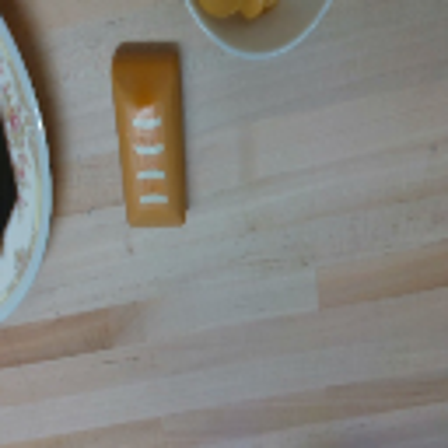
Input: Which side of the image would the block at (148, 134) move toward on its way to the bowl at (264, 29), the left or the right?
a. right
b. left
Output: a. right
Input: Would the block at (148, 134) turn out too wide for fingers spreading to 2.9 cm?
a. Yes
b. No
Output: a. Yes
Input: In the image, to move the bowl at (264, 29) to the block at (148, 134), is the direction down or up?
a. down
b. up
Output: a. down
